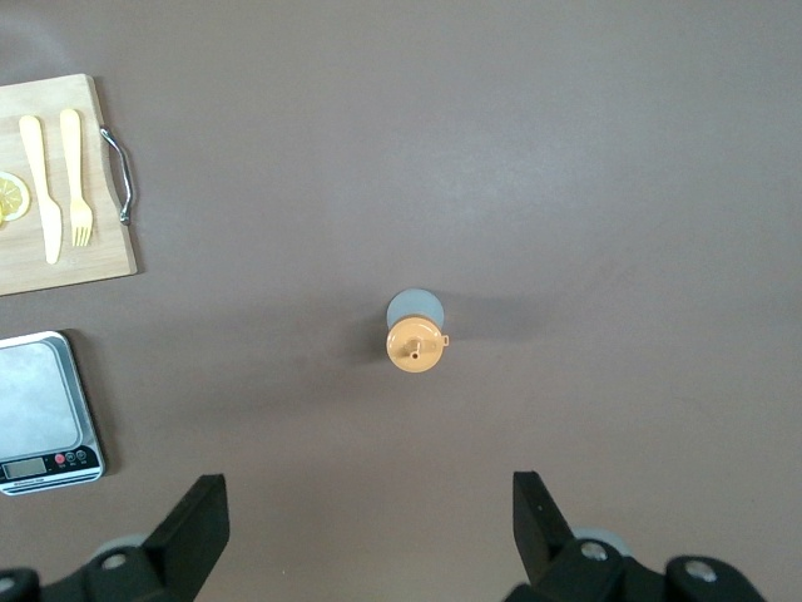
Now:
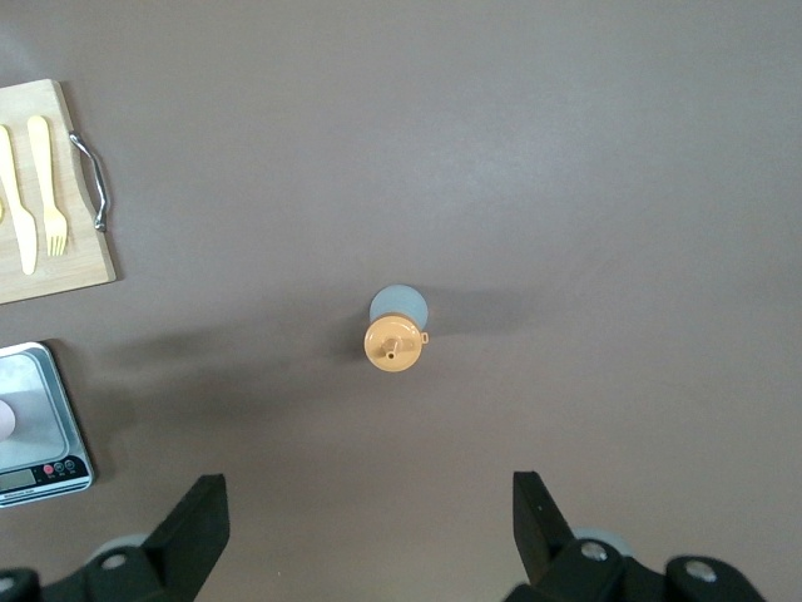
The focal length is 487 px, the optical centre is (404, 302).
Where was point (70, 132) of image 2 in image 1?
[101, 126]
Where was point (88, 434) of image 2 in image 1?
[100, 425]
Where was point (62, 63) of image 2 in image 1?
[96, 58]
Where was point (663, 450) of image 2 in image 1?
[670, 463]
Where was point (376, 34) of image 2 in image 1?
[405, 43]
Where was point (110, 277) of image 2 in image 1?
[132, 270]
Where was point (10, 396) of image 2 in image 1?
[26, 384]
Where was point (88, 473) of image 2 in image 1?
[99, 464]
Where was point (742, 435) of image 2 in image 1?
[749, 451]
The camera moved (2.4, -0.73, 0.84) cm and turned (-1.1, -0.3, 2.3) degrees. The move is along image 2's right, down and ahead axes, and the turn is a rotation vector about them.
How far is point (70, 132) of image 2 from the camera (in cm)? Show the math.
In image 1: (101, 126)
Lens distortion: small
Corrected for the turn = (101, 126) rotated by (1.1, 0.3, -2.3) degrees = (95, 128)
Parallax in x = 95 - 70 = 25 px
Pixels from centre = 95 - 404 = -309 px
Depth = (focal length × move right - pixels from centre × move ahead) / parallax = (487 × 2.4 - (-309) × 0.84) / 25 = (1168.8 - (-259.56)) / 25 = 1428.36 / 25 = 57.1 cm
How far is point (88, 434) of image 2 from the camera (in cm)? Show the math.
In image 1: (100, 425)
Lens distortion: small
Corrected for the turn = (100, 425) rotated by (1.1, 0.3, -2.3) degrees = (110, 427)
Parallax in x = 110 - 88 = 22 px
Pixels from centre = 110 - 404 = -294 px
Depth = (focal length × move right - pixels from centre × move ahead) / parallax = (487 × 2.4 - (-294) × 0.84) / 22 = (1168.8 - (-246.96)) / 22 = 1415.76 / 22 = 64.4 cm
